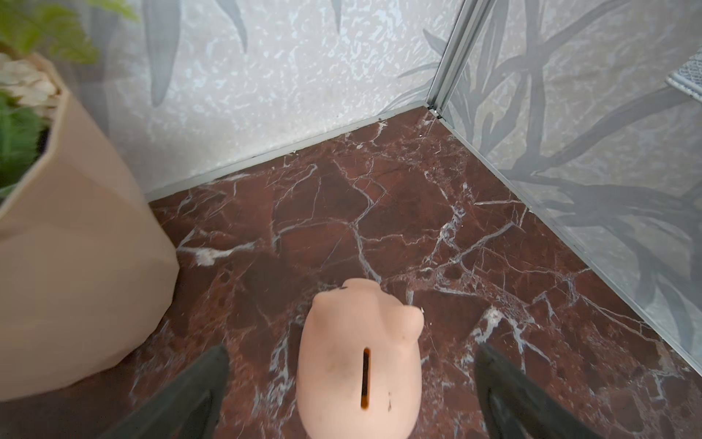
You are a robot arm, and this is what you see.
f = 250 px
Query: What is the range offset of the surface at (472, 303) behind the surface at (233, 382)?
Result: About 2.6 in
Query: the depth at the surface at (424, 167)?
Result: About 15.8 in
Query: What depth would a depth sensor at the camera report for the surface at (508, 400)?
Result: About 2.9 in
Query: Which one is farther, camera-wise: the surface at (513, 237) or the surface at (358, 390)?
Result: The surface at (513, 237)
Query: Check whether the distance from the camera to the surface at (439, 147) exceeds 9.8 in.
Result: Yep
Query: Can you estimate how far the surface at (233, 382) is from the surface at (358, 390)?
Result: About 5.7 in
